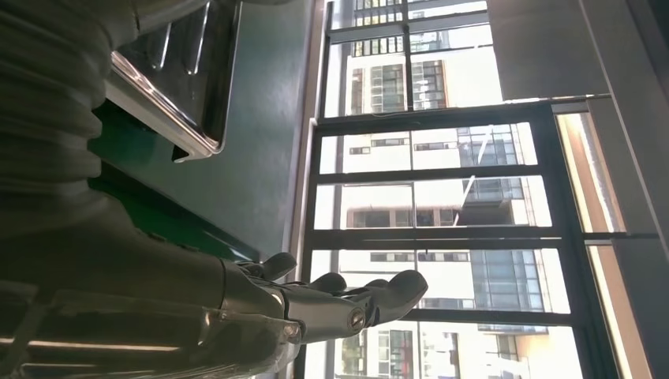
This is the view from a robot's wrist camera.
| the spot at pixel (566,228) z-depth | 1.66 m |
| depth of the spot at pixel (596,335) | 1.52 m |
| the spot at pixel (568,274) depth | 1.62 m |
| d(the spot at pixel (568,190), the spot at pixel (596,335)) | 0.66 m |
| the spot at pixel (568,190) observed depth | 1.70 m |
